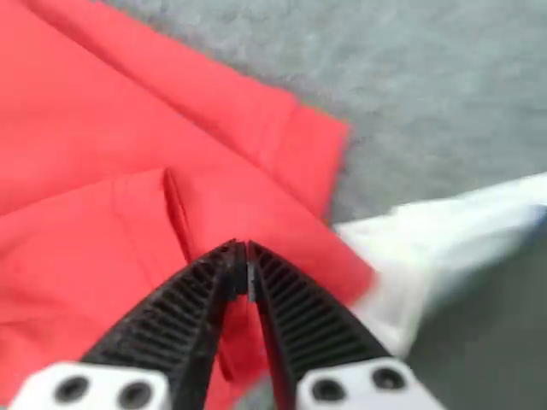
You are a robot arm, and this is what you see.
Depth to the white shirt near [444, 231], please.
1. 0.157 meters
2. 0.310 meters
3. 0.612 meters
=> 1
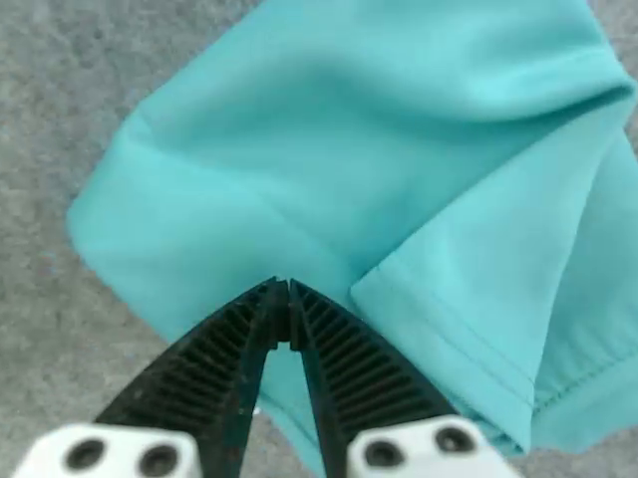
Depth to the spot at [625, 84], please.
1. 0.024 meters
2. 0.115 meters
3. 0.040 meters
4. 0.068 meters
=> 2
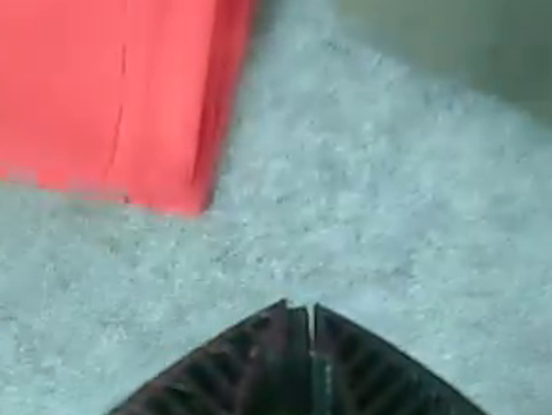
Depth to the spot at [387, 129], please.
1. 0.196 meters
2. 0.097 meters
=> 1
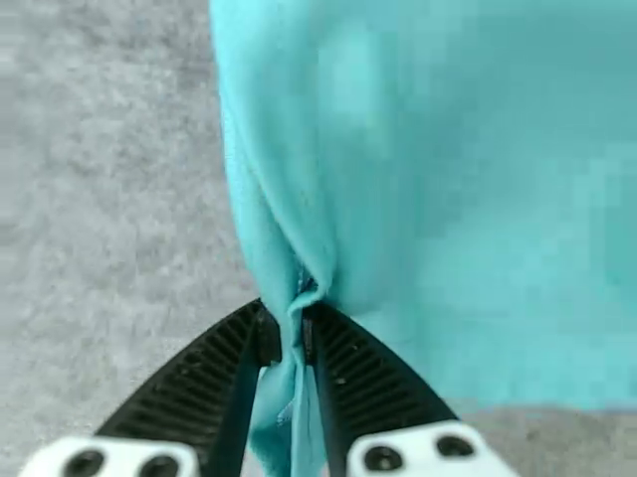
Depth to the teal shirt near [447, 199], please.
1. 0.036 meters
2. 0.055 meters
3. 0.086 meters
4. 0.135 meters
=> 4
